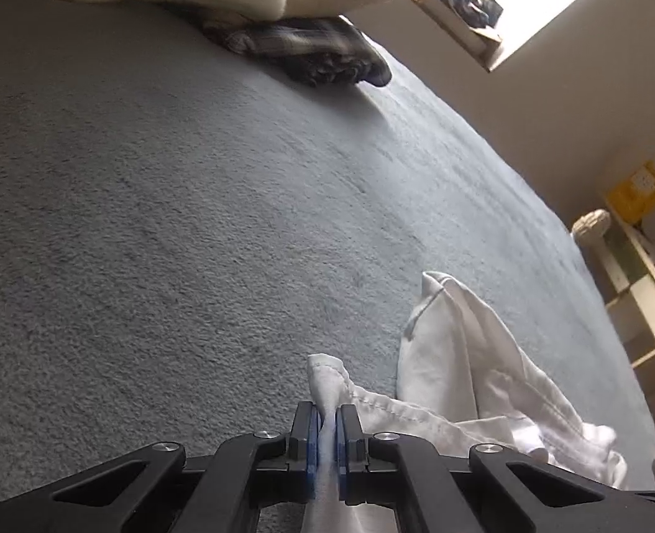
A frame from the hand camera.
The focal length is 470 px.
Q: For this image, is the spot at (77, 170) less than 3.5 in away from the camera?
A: nope
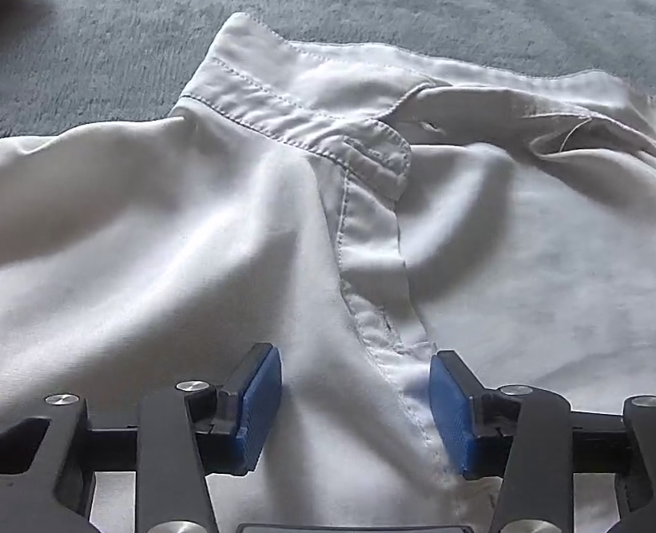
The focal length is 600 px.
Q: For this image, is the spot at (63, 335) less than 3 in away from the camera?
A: nope
